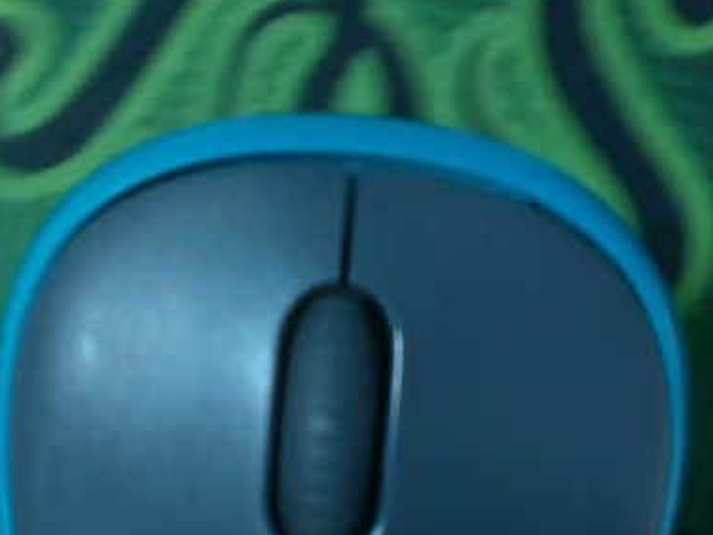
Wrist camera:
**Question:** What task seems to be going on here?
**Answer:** Possibly reaching for the computer mouse

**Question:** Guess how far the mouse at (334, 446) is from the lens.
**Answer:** About 92 mm.

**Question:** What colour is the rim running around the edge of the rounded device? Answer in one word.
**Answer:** Blue

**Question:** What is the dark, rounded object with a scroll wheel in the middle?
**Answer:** A computer mouse

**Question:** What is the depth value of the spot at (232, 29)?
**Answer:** About 188 mm.

